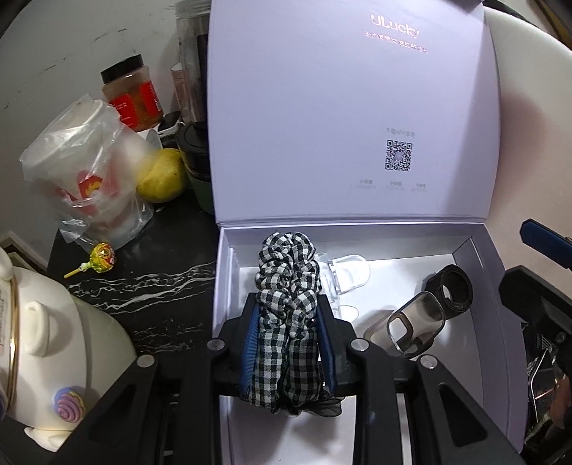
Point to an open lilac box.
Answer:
[489, 306]

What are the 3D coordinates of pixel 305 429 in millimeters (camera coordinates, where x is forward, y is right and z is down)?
(117, 14, 134)

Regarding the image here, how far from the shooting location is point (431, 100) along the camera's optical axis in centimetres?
11.0

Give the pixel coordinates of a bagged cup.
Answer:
(85, 173)

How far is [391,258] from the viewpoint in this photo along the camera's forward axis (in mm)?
188

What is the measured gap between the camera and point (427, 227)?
0.152 m

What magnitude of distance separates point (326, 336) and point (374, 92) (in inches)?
5.06

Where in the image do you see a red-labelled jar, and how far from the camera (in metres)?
(133, 97), 0.205 metres

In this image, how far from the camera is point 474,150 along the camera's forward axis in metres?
0.124

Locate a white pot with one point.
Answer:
(40,344)

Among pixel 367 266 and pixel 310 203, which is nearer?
pixel 310 203

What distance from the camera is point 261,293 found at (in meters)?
0.105

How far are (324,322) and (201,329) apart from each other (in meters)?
0.110

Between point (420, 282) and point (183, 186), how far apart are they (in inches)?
9.44

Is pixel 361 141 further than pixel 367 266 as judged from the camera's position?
No

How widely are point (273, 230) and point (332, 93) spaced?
0.291 feet

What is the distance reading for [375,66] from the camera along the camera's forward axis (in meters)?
0.102

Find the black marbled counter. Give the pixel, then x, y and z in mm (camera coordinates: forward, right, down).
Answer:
[153, 287], at (174, -114, 47)

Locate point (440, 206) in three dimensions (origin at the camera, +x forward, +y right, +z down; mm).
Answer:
(142, 112, -20)

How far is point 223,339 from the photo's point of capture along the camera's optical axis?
0.253 feet

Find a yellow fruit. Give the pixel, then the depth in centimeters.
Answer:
(161,175), 18.9 centimeters

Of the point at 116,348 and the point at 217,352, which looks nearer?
the point at 217,352

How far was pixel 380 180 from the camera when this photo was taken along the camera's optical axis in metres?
0.132
